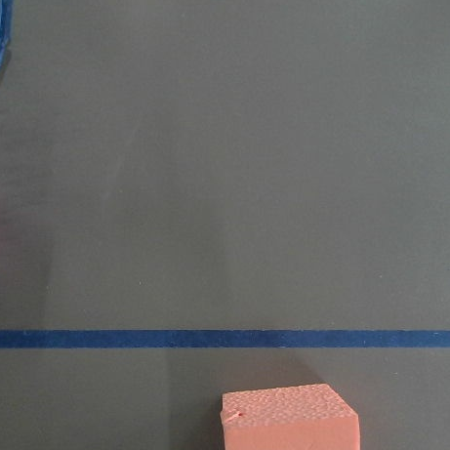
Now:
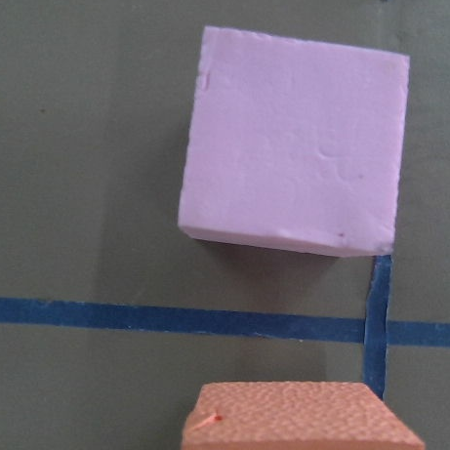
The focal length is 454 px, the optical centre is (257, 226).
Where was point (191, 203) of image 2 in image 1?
out of view
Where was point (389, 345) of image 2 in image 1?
out of view
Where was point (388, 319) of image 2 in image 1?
out of view
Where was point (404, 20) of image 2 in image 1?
[7, 100]
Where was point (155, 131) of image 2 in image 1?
out of view
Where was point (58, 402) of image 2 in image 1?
out of view
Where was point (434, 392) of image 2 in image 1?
[19, 382]
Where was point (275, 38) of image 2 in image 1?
out of view
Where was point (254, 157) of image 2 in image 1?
out of view
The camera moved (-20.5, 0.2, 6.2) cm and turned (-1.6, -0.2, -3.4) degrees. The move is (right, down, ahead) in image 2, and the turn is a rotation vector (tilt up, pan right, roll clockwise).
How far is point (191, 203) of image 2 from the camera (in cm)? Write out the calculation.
Same point in image 1: out of view, so can't triangulate
Depth by eye ~ 12.6 cm
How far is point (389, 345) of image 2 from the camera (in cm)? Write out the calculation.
Same point in image 1: out of view, so can't triangulate
Depth by eye ~ 18.6 cm
